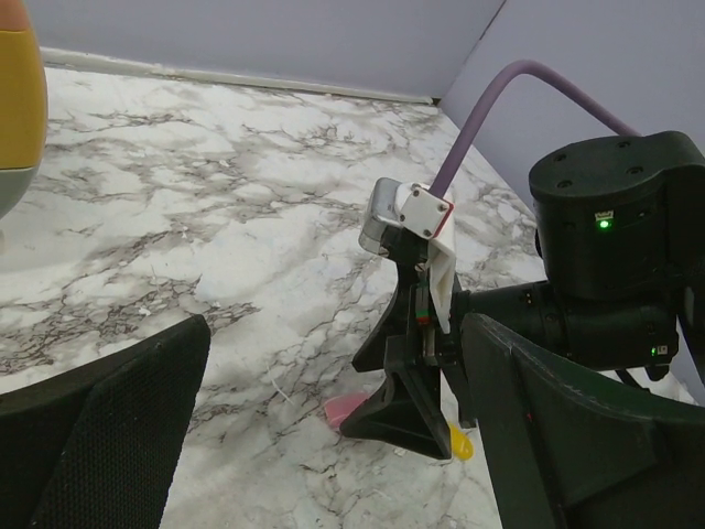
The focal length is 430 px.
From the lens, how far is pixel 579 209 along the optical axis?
0.18 m

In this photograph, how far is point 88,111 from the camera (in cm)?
42.5

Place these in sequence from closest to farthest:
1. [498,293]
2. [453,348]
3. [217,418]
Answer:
[453,348] → [498,293] → [217,418]

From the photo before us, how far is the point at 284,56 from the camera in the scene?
62.7 centimetres

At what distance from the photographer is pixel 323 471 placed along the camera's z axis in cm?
31.5

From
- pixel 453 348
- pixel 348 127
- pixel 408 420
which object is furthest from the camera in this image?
pixel 348 127

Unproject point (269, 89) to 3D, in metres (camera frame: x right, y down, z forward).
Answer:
(-0.123, -0.254, 0.604)

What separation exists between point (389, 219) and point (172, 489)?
214 mm

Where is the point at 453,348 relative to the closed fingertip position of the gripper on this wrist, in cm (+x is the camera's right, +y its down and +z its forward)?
(5.8, 2.3, 7.7)

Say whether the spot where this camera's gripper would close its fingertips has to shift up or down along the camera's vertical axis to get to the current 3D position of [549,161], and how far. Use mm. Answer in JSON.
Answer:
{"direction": "up", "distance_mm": 72}

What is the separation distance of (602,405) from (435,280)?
0.496 ft

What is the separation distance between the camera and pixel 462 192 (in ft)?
2.22

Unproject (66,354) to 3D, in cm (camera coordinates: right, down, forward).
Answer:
(-19.3, 5.6, 28.5)

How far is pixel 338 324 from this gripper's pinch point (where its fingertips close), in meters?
0.26

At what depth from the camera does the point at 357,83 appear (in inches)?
29.31

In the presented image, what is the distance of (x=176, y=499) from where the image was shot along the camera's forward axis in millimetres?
263

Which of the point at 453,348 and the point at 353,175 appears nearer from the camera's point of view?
the point at 453,348

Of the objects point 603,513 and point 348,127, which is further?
point 348,127

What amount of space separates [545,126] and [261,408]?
686mm

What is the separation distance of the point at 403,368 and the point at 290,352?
0.544 ft

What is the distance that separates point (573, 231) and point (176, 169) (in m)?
0.38

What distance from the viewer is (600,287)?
8.01 inches

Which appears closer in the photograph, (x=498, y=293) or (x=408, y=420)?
(x=498, y=293)

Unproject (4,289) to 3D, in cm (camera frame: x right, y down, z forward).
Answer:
(-24.0, 1.3, 29.1)

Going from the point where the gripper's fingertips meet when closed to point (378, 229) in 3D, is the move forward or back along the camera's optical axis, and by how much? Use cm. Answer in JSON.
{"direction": "forward", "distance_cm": 6.0}

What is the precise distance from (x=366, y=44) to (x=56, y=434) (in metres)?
0.73

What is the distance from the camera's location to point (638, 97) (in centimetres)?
64.3
